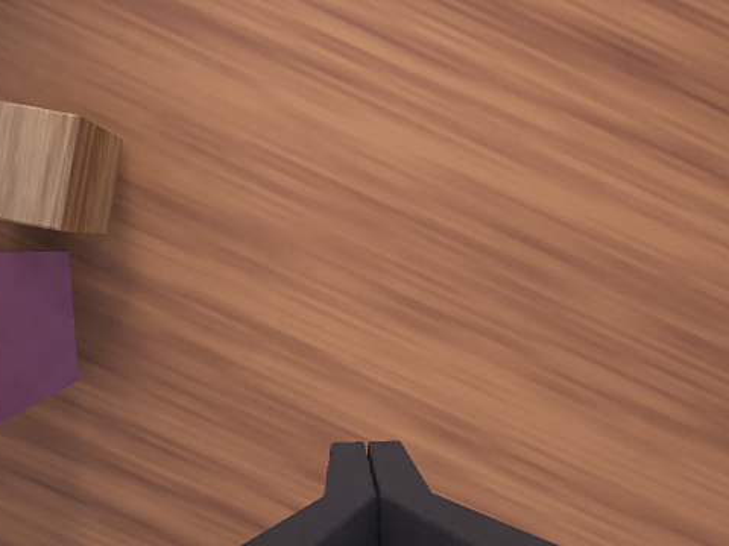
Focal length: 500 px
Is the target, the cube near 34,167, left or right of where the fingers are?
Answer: The cube near 34,167 lies to the gripper's left.
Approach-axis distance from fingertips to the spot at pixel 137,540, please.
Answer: Along where the gripper points, the separation between its tips and the spot at pixel 137,540 is 4.2 centimeters.
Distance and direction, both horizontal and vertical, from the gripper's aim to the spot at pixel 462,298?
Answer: In its own frame, the gripper should go toward the spot at pixel 462,298 by 3.4 centimeters to the right and 4.1 centimeters up.
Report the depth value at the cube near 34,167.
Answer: The distance from the camera to the cube near 34,167 is 12.9 centimeters.
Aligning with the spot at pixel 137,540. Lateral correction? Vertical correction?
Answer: The horizontal and vertical correction to target the spot at pixel 137,540 is 7.1 centimeters to the left and 3.9 centimeters down.
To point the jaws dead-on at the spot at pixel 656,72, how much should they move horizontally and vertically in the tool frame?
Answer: The horizontal and vertical correction to target the spot at pixel 656,72 is 9.3 centimeters to the right and 11.1 centimeters up.
